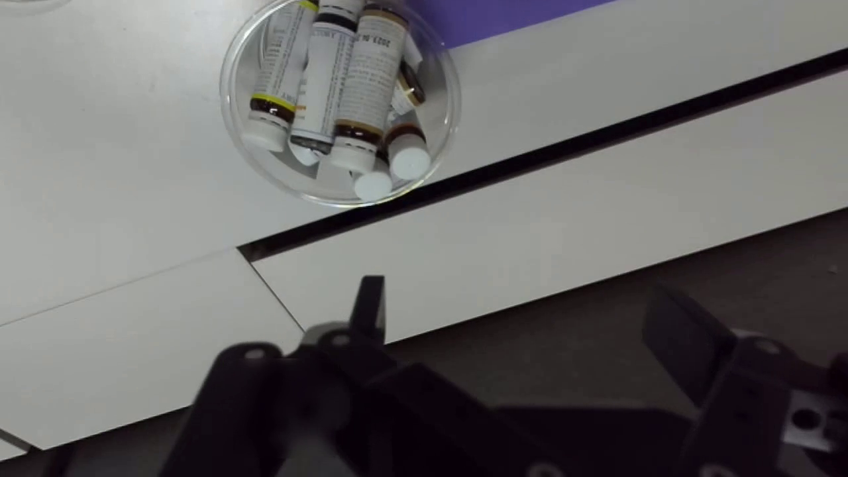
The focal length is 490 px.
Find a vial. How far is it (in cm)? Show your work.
Pixel: (334, 27)
Edges: (306, 68), (344, 77)
Apparent size = sqrt((344 - 306)**2 + (77 - 68)**2) = 39 px
Actual size ~ 1.8 cm
Distance = focal length * actual size / apparent size = 490 * 1.8 / 39 = 22.6 cm
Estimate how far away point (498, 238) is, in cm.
41.3
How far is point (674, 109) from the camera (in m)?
0.364
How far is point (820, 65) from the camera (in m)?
0.356
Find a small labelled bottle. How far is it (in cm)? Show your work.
Pixel: (283, 61)
Edges: (260, 67), (301, 77)
Apparent size = sqrt((301 - 260)**2 + (77 - 67)**2) = 42 px
Actual size ~ 2.0 cm
Distance = focal length * actual size / apparent size = 490 * 2.0 / 42 = 23.3 cm
